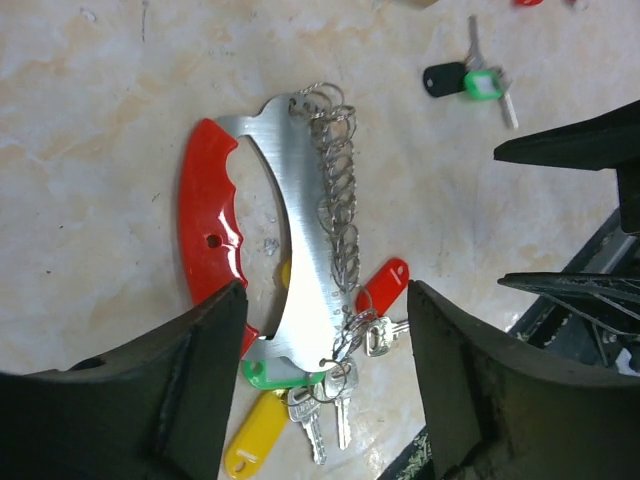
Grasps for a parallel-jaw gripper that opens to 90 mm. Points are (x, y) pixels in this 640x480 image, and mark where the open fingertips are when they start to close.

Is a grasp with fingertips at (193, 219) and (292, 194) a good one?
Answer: No

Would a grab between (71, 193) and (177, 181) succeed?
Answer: No

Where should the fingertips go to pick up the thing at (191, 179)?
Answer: [[152, 213], [253, 211]]

